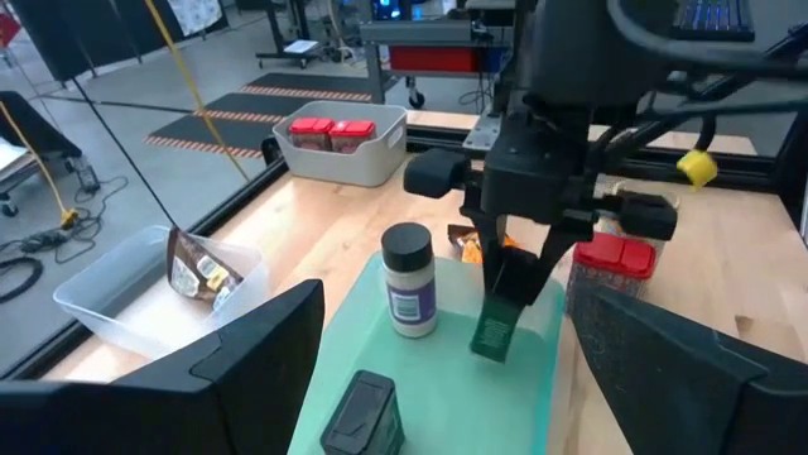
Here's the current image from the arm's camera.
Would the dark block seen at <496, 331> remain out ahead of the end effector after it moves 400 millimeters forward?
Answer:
no
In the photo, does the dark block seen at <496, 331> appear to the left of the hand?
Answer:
no
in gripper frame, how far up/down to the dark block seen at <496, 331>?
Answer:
down: 131 millimeters
